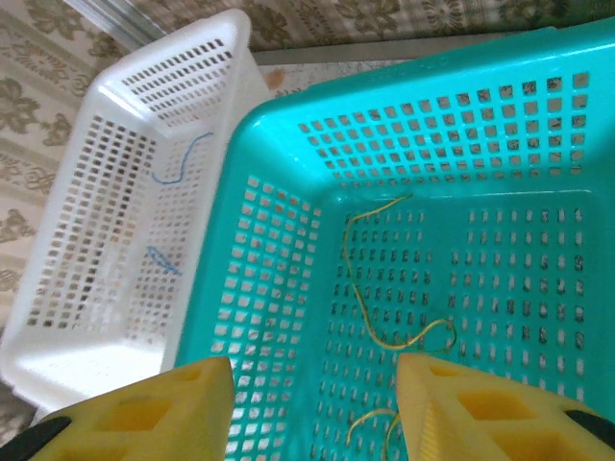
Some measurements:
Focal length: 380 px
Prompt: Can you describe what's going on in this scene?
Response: Two plastic baskets with perforated sides, one teal and one white, sit side by side on a patterned surface. Thin yellow strands lie in the teal basket and blue ones in the white basket. The yellow fingers of a gripper reach in from the bottom of the view.

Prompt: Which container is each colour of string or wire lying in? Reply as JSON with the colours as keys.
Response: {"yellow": "teal basket", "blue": "white basket"}

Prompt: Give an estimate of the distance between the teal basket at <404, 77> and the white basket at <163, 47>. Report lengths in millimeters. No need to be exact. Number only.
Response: 284

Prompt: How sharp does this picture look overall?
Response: Slightly soft and grainy

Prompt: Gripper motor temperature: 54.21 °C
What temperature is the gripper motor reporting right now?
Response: 54.21 °C

